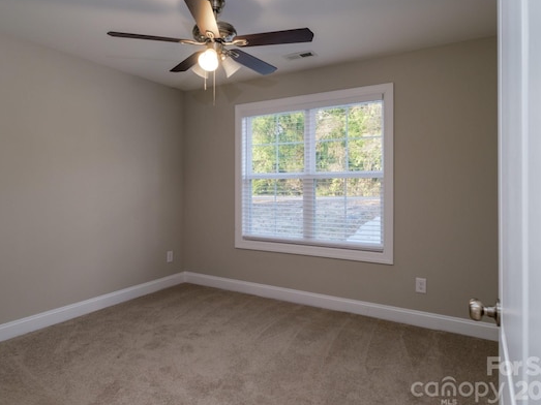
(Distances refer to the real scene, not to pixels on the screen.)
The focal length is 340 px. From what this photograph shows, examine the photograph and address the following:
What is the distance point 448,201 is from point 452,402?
62.3 inches

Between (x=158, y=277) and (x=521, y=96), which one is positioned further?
(x=158, y=277)

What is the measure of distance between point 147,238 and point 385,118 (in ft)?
9.60

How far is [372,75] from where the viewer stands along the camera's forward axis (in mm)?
3232

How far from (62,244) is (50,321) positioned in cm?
69

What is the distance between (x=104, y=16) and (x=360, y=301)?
10.8 feet

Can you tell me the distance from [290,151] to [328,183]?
1.92 feet

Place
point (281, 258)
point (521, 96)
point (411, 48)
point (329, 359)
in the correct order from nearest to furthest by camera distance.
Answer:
point (521, 96) < point (329, 359) < point (411, 48) < point (281, 258)

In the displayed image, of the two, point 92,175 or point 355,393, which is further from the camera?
point 92,175

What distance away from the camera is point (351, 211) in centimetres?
342

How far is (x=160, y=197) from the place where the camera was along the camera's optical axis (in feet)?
13.5

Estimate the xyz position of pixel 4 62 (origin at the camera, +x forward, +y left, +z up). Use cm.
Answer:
(264, 215, 113)

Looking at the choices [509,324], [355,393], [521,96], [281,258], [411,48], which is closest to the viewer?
[521,96]

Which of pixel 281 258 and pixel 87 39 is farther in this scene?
pixel 281 258

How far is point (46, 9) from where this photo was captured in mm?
2322

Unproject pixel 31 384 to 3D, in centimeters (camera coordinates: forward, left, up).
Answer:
(209, 150, -114)

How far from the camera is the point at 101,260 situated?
3.45 metres

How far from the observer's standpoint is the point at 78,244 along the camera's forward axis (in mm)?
3243

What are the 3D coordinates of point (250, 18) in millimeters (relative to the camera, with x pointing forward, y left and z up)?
(2498, 149, 1390)

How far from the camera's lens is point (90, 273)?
132 inches

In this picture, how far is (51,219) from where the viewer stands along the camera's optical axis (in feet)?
9.89

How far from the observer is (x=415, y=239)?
10.2 ft

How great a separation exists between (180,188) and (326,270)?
7.07 ft
